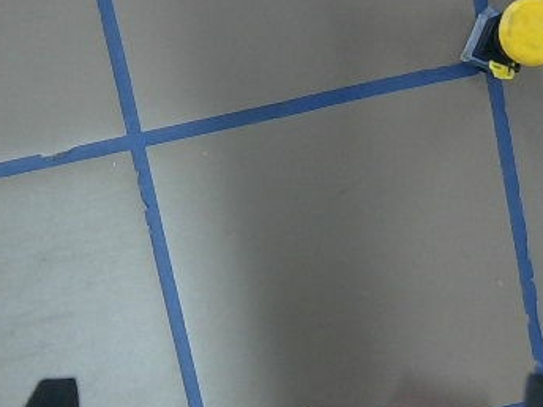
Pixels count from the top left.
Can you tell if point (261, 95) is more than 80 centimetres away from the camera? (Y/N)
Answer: N
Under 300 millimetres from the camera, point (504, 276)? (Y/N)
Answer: N
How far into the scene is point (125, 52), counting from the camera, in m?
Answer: ~0.477 metres
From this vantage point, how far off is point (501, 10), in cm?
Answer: ~48.6 centimetres
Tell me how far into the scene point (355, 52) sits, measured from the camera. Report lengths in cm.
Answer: ~48.4 centimetres
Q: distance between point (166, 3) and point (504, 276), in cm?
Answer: ~28.9 centimetres
